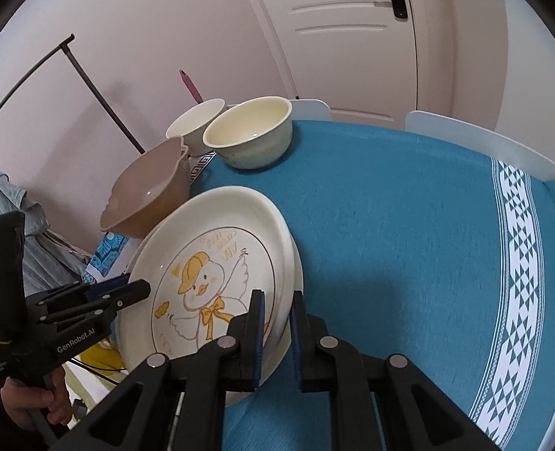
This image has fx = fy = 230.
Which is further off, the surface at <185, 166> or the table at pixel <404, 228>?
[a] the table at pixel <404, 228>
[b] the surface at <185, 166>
[b] the surface at <185, 166>
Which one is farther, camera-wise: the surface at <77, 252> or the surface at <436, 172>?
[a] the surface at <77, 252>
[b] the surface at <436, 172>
[a] the surface at <77, 252>
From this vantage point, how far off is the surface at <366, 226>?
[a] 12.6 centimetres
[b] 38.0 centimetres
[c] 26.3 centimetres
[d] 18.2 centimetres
[d] 18.2 centimetres
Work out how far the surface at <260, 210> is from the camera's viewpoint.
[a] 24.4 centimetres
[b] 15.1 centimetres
[b] 15.1 centimetres
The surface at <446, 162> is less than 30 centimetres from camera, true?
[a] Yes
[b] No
[a] Yes
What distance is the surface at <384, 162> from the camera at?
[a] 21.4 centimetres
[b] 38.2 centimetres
[a] 21.4 centimetres
